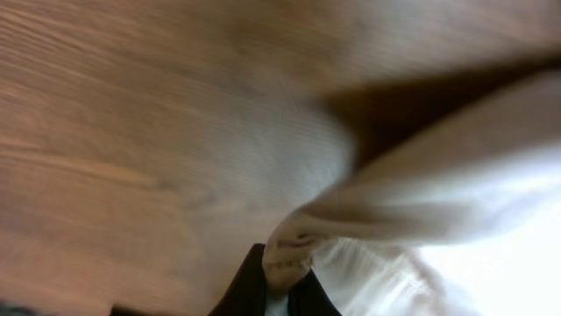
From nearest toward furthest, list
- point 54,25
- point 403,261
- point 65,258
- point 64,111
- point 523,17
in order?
1. point 523,17
2. point 54,25
3. point 64,111
4. point 403,261
5. point 65,258

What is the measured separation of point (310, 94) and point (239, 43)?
48 millimetres

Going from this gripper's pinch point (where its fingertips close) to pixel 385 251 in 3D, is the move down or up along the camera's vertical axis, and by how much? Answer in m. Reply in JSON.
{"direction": "down", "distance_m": 0.038}

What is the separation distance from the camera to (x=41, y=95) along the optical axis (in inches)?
7.44

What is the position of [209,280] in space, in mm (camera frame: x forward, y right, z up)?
(268, -68, -115)

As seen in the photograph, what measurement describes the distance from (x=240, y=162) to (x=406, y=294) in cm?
18.1

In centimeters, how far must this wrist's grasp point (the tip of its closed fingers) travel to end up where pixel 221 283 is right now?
20.1

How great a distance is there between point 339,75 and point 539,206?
15.6cm

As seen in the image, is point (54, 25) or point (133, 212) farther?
point (133, 212)

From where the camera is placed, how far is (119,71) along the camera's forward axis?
17.2cm

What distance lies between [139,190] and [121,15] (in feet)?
0.41

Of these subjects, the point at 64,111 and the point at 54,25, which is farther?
the point at 64,111

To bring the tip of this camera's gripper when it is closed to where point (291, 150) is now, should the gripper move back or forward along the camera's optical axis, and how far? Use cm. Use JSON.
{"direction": "forward", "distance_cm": 8.8}

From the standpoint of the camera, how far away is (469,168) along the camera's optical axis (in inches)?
6.82

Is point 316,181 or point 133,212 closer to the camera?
point 316,181

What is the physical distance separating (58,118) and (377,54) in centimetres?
21.4

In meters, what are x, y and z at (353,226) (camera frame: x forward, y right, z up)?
(0.206, 0.052, -0.049)

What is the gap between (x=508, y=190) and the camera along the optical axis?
178mm

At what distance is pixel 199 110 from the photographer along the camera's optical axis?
0.585 ft

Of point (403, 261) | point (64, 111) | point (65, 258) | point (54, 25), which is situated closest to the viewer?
point (54, 25)

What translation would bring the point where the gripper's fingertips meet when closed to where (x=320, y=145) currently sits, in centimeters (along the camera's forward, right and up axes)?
(8.4, 2.5, 4.2)

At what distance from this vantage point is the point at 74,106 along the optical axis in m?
0.19

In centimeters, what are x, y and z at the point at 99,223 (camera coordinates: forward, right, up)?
(24.8, -16.0, -5.7)

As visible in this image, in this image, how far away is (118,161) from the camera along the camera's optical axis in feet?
0.69

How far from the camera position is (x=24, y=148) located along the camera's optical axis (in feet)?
0.71

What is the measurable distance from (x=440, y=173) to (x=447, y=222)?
4.5 centimetres

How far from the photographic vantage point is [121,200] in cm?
23.0
